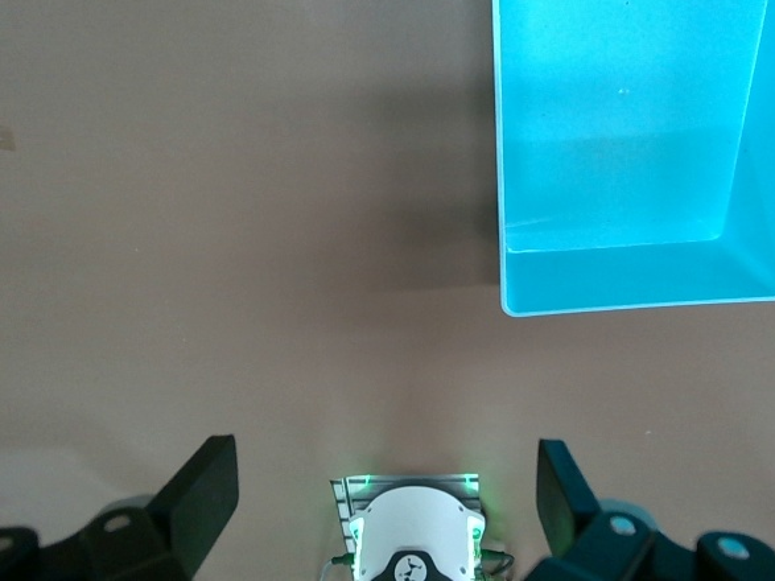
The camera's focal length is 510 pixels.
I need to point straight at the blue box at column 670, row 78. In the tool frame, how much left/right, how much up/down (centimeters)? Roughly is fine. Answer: Aligning the claw with the blue box at column 670, row 78 in the gripper frame takes 23 centimeters to the right and 19 centimeters up.
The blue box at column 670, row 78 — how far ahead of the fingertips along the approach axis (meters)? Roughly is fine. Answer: The blue box at column 670, row 78: 0.30 meters.
